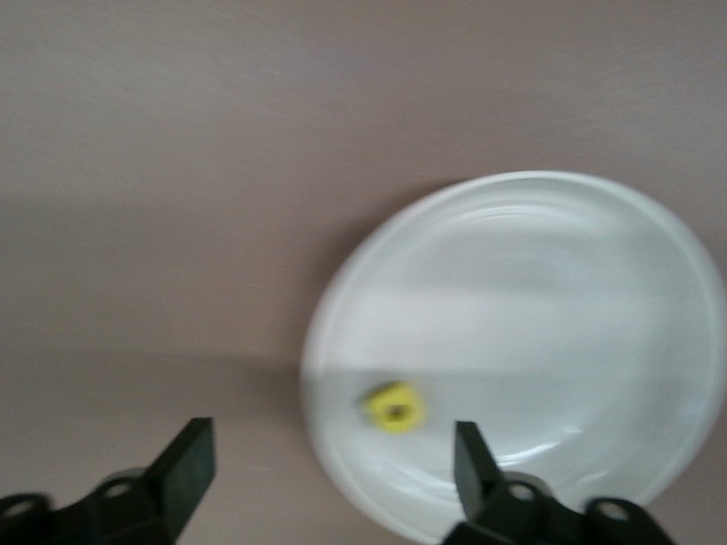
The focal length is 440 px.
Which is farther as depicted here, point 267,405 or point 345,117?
point 267,405

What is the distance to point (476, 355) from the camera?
0.23 metres

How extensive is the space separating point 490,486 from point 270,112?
6.76 inches

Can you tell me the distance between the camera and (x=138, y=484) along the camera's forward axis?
0.11 metres

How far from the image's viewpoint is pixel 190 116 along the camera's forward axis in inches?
7.81

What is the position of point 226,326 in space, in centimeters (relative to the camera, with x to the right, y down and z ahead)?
(-7.1, 2.6, 22.2)

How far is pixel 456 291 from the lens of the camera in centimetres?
21.6

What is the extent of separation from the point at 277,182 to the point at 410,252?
7.0 cm

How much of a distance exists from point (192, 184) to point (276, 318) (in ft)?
0.25

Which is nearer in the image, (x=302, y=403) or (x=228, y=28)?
(x=228, y=28)

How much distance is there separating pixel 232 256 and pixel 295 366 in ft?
0.21

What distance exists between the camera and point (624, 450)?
0.23 meters

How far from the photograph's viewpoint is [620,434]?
23.2 cm

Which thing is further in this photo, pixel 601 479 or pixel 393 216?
pixel 601 479

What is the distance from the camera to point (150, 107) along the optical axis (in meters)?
0.20

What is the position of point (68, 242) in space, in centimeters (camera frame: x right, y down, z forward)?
(-14.4, -1.5, 21.0)

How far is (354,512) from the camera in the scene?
25.1 centimetres

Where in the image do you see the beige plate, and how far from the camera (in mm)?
(591, 295), 218 mm
